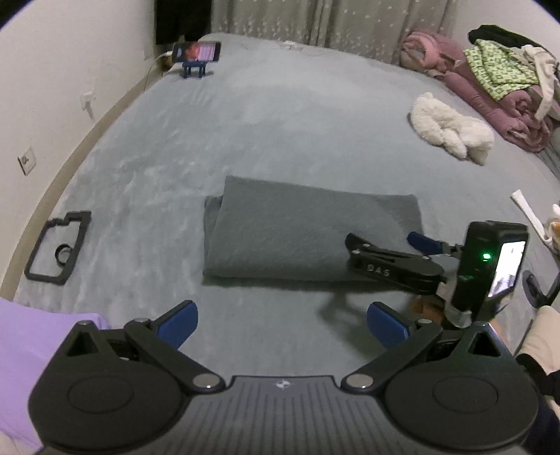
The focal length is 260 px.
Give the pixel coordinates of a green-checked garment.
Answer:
(501, 70)

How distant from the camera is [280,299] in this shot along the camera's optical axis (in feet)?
0.923

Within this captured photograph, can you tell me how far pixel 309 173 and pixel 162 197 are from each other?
238 millimetres

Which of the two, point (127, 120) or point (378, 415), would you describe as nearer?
point (378, 415)

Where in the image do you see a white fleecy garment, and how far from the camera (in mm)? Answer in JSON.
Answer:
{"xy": [452, 130], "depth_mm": 587}

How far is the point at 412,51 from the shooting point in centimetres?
163.4

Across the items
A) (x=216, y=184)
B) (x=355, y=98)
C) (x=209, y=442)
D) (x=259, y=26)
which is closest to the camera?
(x=209, y=442)

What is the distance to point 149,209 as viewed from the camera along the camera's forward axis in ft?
1.087

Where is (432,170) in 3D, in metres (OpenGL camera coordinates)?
(0.339, 0.164, -0.505)

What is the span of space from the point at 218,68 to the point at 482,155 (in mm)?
915

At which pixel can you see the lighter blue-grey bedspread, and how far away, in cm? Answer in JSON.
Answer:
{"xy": [280, 123], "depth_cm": 52.0}

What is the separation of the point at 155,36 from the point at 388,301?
8.033ft

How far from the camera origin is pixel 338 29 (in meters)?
1.691

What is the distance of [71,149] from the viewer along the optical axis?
905mm

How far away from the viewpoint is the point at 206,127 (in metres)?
0.476

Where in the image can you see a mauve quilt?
(490, 102)

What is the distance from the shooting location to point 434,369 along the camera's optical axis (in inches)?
2.27

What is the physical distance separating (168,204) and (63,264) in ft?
0.568

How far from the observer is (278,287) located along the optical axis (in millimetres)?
289

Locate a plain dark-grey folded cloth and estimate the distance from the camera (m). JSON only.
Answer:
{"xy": [308, 235], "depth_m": 0.315}

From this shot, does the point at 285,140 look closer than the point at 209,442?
No

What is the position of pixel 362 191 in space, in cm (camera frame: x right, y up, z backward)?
(13.5, 8.6, -41.7)
